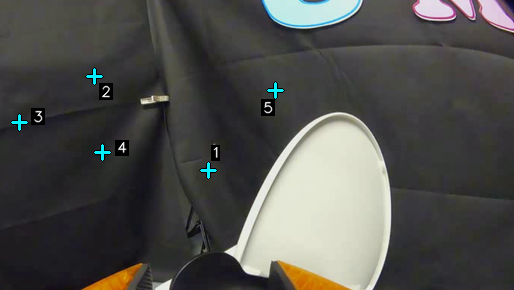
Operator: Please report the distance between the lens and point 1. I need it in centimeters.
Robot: 103.2 centimetres
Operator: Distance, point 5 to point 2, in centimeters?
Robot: 68.3 centimetres
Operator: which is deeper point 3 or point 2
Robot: point 2
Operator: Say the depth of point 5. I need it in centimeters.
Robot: 76.5 centimetres
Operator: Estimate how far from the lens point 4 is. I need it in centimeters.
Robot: 81.8 centimetres
